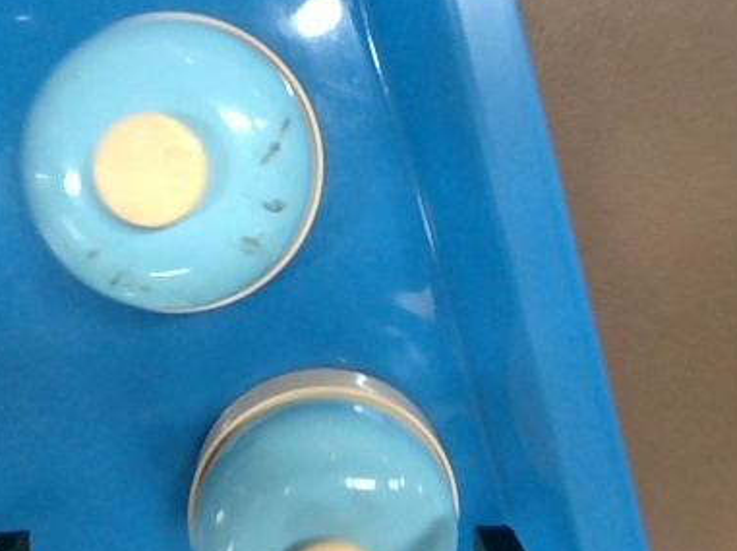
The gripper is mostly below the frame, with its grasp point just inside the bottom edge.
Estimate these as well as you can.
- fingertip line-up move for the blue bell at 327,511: Right: 0.016 m and up: 0.012 m
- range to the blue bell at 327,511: 0.152 m
